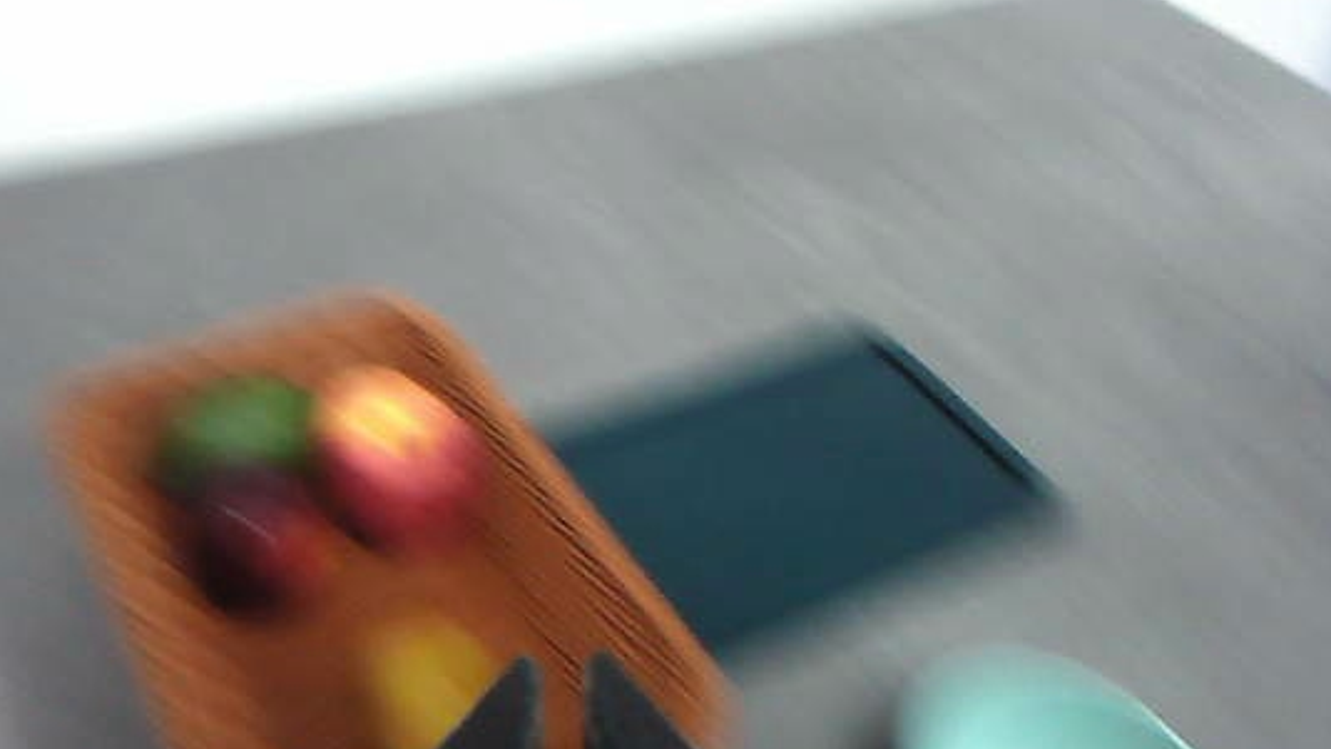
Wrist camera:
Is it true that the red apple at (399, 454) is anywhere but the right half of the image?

yes

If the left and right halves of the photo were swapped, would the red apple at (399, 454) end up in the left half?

no

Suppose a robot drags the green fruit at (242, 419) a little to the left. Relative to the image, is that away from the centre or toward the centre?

away from the centre

